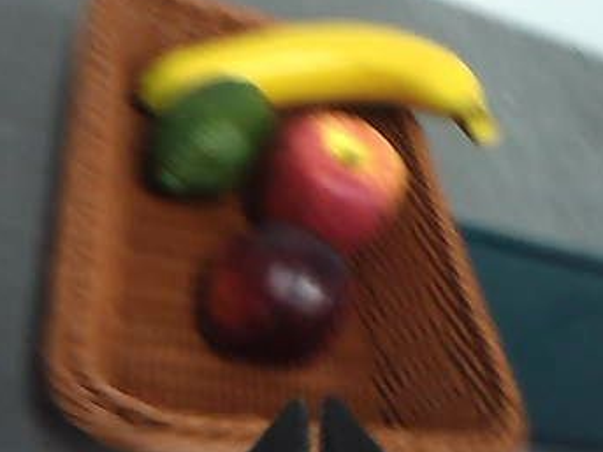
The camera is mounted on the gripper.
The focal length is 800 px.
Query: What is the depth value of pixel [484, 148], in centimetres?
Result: approximately 61.1 cm
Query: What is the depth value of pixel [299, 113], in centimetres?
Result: approximately 47.1 cm
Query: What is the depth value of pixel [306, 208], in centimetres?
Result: approximately 37.7 cm
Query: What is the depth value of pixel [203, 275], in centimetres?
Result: approximately 38.3 cm
